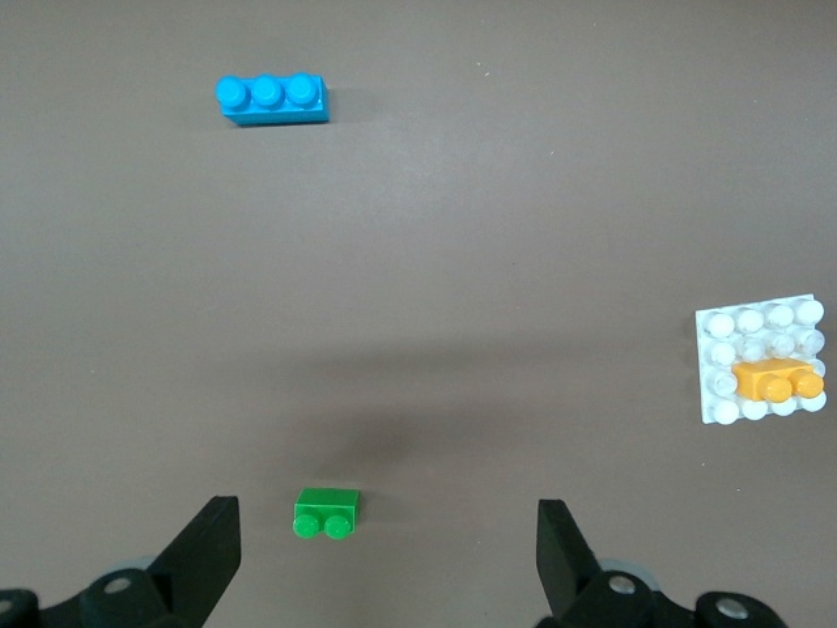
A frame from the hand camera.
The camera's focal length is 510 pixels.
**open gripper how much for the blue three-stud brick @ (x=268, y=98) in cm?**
4.7

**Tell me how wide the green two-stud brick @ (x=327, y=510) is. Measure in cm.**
6.4

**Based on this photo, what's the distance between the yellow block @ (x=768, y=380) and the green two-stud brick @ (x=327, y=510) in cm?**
46.3

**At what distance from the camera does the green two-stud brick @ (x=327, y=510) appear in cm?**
52.1

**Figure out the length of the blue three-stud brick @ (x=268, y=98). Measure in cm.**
9.6

